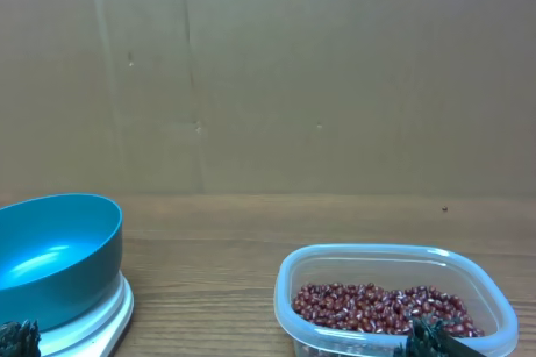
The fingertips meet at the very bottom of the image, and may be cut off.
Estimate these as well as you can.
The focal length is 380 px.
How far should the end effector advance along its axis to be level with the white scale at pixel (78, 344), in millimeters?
166 millimeters
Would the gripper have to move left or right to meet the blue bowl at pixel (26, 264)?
Left
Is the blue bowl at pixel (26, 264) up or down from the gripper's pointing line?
Down
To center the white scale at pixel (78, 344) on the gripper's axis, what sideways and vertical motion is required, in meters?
Left: 0.123 meters, then down: 0.168 meters
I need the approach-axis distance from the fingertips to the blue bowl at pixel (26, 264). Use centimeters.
26.2 centimeters
